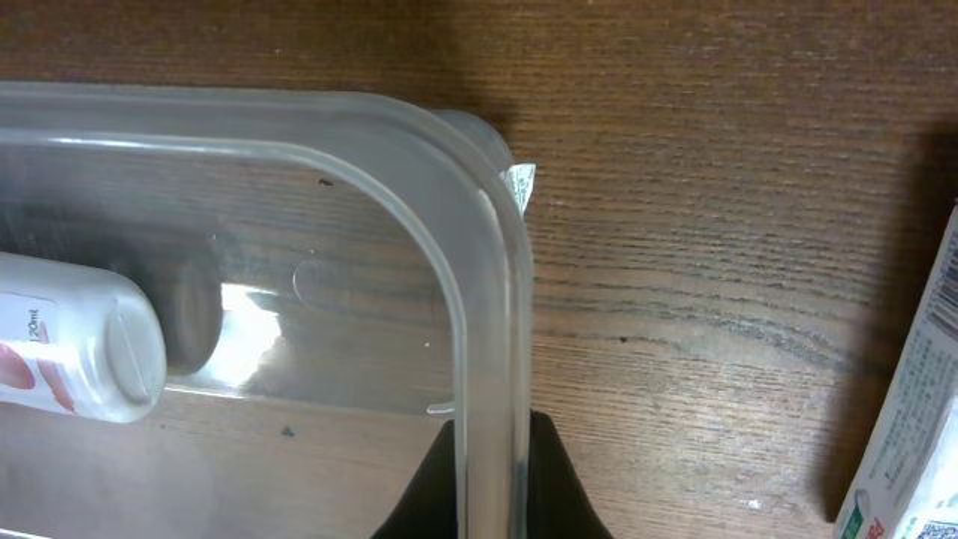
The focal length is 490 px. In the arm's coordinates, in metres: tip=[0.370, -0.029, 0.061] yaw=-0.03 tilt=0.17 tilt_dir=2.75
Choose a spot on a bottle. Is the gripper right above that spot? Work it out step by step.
Bottle: at (81, 336)
Where the gripper would land: (510, 296)
Gap right in the picture: about -0.141 m
Gap up in the picture: about -0.012 m
Picture right, in the arm's axes = (cos(yaw), sin(yaw)) = (cos(-0.03), sin(-0.03)) = (1.000, -0.030)
Picture up, in the arm's axes = (-sin(yaw), cos(yaw)) = (0.030, 1.000)
Move = gap right * picture right + gap up * picture up = -0.141 * (1.000, -0.030) + (-0.012) * (0.030, 1.000) = (-0.141, -0.008) m
Goal = tip + move = (0.370, -0.029) + (-0.141, -0.008) = (0.229, -0.037) m
Length of the move = sqrt((-0.141)^2 + (-0.008)^2) = 0.141 m
Lined up (within 0.02 m)? 0.141 >= 0.02, so no
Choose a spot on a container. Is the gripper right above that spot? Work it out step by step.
Container: at (304, 217)
Where the gripper would land: (510, 296)
Gap right in the picture: about -0.071 m
Gap up in the picture: about 0.024 m
Picture right, in the arm's axes = (cos(yaw), sin(yaw)) = (cos(-0.03), sin(-0.03)) = (1.000, -0.030)
Picture up, in the arm's axes = (-sin(yaw), cos(yaw)) = (0.030, 1.000)
Move = gap right * picture right + gap up * picture up = -0.071 * (1.000, -0.030) + 0.024 * (0.030, 1.000) = (-0.070, 0.026) m
Goal = tip + move = (0.370, -0.029) + (-0.070, 0.026) = (0.300, -0.003) m
Length of the move = sqrt((-0.070)^2 + 0.026^2) = 0.075 m
Lined up (within 0.02 m)? 0.075 >= 0.02, so no
